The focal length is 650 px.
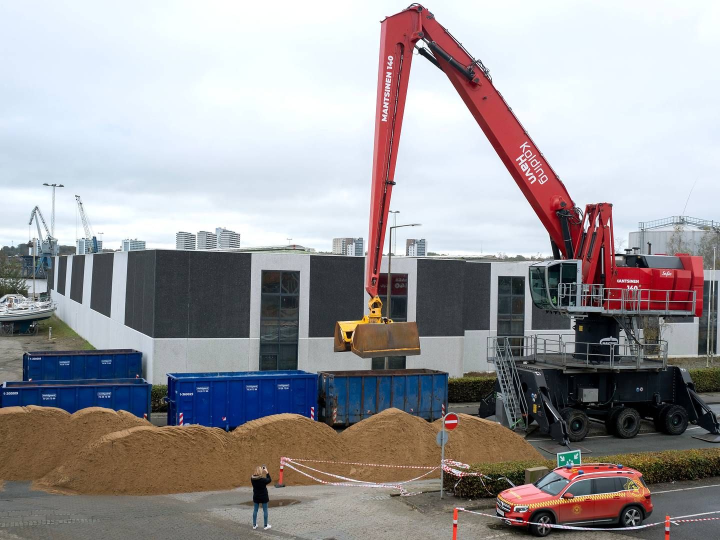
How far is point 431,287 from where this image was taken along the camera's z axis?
3575 cm

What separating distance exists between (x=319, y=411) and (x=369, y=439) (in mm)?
6096

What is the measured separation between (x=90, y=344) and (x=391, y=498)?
40.5 metres

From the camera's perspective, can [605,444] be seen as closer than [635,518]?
No

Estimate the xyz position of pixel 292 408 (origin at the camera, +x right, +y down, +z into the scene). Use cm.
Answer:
(-252, 517, 2428)

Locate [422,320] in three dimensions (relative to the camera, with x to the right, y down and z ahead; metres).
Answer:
(3.38, 2.76, 35.41)

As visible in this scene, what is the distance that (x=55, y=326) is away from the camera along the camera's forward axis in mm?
67125

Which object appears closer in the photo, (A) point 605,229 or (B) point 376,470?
(B) point 376,470

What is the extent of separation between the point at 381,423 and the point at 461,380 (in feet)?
42.7

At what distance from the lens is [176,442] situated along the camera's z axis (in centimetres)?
1753

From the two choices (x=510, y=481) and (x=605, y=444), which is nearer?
(x=510, y=481)

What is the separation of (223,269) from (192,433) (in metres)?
14.5

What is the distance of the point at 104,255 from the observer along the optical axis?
45094mm

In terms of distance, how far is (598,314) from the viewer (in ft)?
83.9

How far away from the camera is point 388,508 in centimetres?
1534

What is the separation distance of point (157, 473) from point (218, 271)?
50.4 feet

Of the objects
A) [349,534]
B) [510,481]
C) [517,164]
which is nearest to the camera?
[349,534]

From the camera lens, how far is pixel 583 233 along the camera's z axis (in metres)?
25.5

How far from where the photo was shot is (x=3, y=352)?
4747cm

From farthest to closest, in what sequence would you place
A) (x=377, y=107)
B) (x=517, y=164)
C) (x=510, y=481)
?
1. (x=517, y=164)
2. (x=377, y=107)
3. (x=510, y=481)

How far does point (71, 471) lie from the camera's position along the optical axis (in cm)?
1675

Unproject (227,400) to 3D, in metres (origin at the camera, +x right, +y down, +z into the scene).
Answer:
(-4.77, 4.71, 23.48)

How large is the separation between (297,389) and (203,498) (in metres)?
8.20
